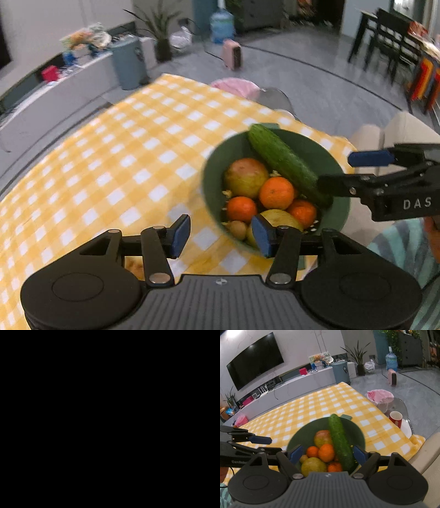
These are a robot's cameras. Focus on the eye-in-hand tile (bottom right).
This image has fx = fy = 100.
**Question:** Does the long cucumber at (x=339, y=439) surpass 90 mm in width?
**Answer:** no

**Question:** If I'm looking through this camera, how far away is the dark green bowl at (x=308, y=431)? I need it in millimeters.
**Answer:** 306

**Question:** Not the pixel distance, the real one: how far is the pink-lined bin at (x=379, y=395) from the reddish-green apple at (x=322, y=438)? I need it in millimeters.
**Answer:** 791

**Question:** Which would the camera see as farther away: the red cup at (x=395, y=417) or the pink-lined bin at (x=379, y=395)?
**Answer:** pink-lined bin

